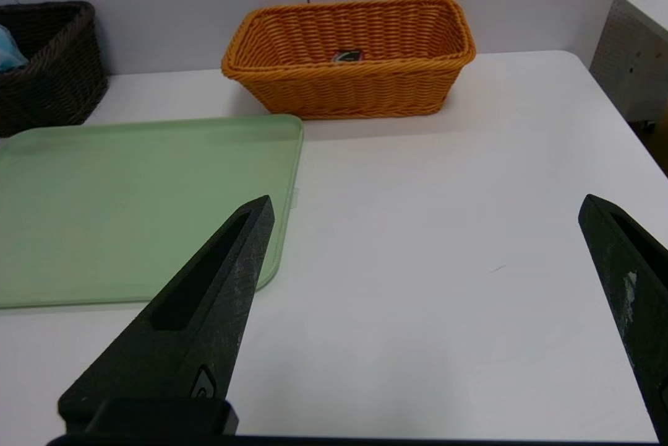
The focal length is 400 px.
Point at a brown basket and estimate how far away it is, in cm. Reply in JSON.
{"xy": [410, 36], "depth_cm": 57.8}
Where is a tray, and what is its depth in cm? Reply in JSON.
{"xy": [116, 196], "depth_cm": 43.4}
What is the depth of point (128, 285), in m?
0.356
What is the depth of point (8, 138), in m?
0.530
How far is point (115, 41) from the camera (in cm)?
59.8
